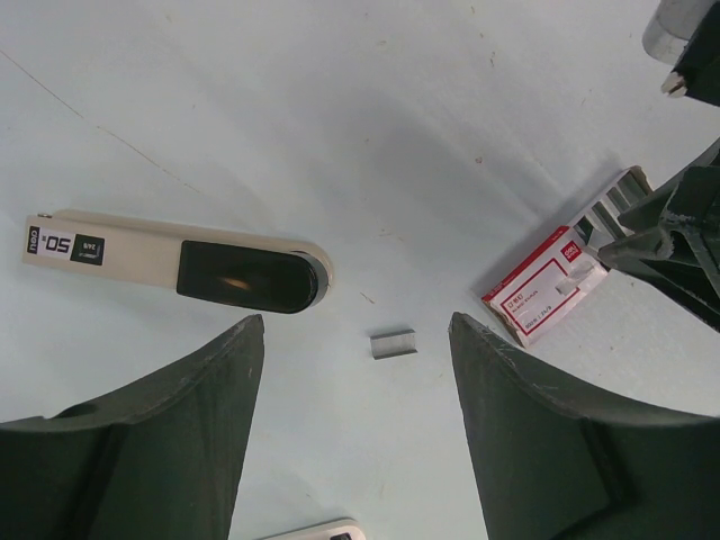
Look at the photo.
[request] distance from the surface at (172, 515) to the surface at (225, 339)?
[reply] Approx. 4.9 cm.
[request] Tell me the distance between the surface at (566, 194) and the surface at (154, 209).
[reply] Approx. 24.0 cm.
[request] What is the distance between the camera and the surface at (86, 352)?
[reply] Approx. 24.6 cm.
[request] camera to the surface at (172, 515) distance pls
[reply] Approx. 7.9 cm.
